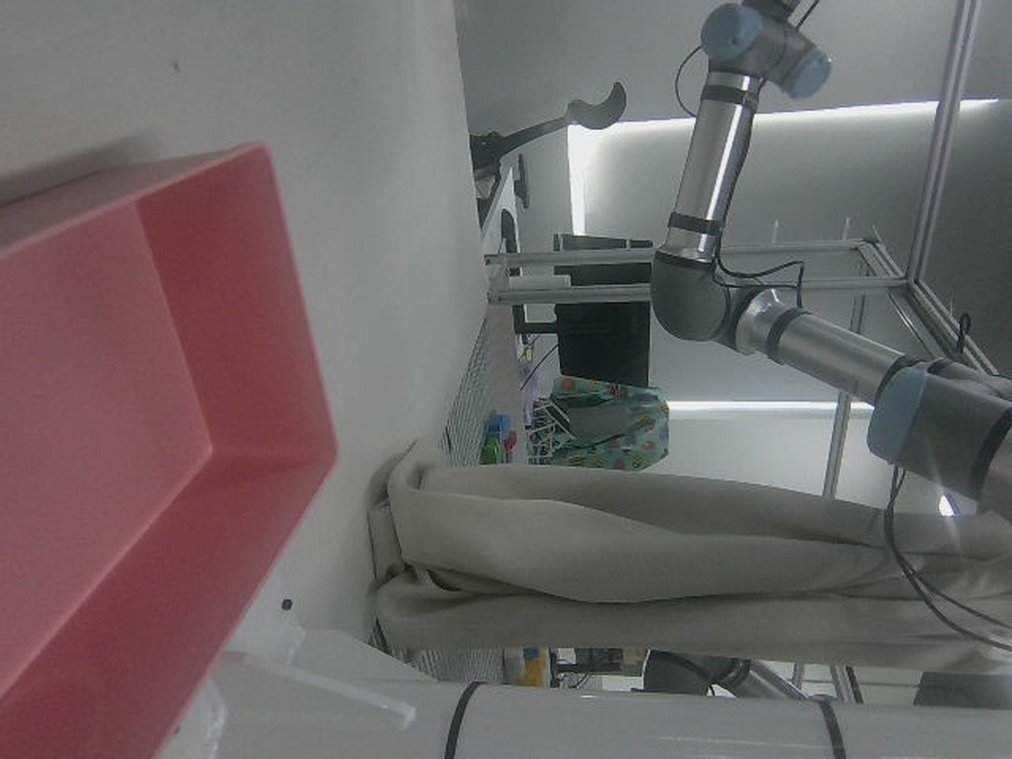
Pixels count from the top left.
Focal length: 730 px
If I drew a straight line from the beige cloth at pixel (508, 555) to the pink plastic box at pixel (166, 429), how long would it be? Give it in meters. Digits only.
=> 0.450
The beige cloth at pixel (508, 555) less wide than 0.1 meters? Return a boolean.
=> False
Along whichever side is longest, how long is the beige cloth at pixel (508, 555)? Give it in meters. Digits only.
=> 0.631
